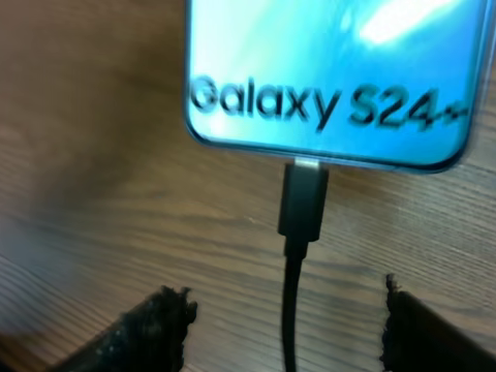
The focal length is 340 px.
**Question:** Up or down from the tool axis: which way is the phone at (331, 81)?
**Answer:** Move up.

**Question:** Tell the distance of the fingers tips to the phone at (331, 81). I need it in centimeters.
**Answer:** My estimate: 6.2 cm.

